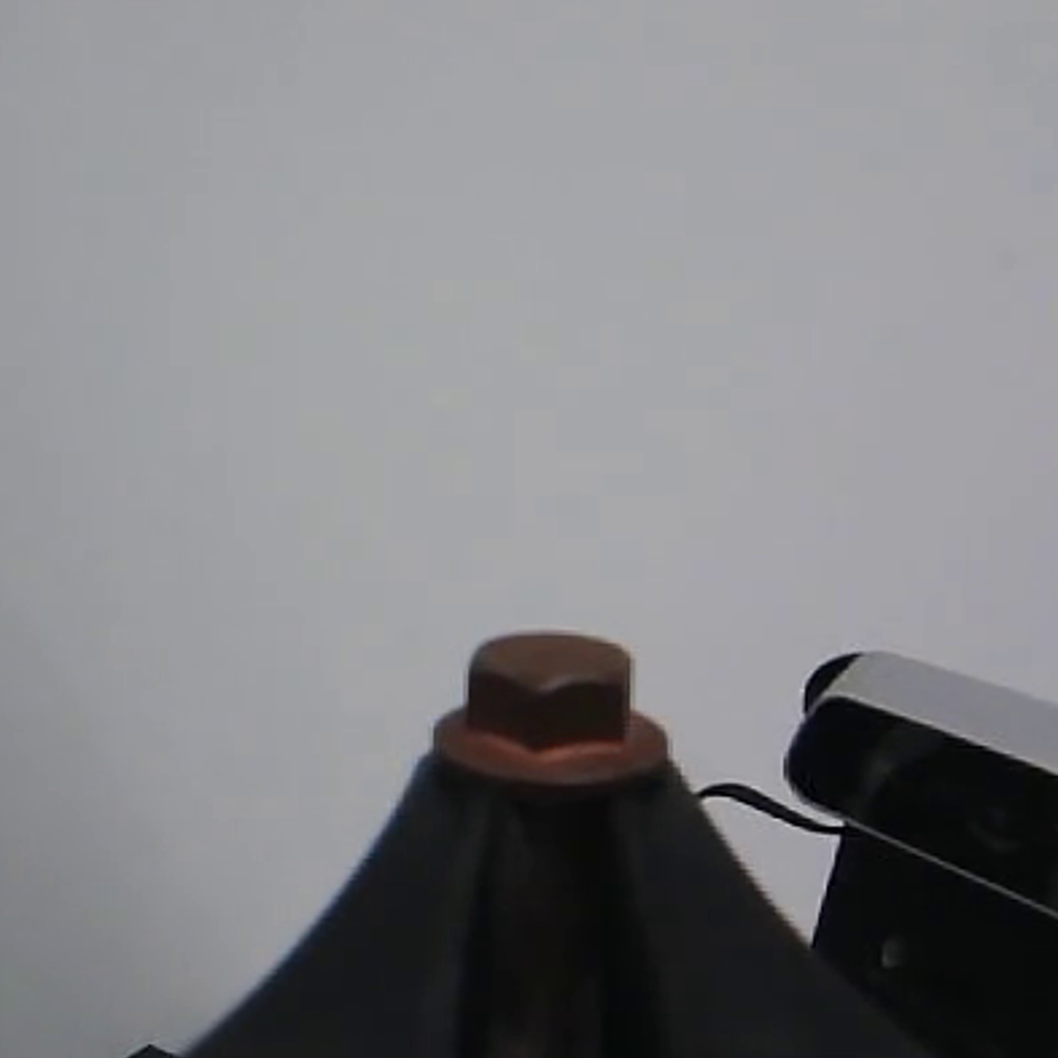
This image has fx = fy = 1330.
**Question:** Find the distance between the rusty bolt at [547, 701] and the camera. Answer in cm.
**Answer:** 10.7 centimetres

**Question:** Determine the physical width of the rusty bolt at [547, 701]. Answer in cm.
**Answer:** 1.4 centimetres

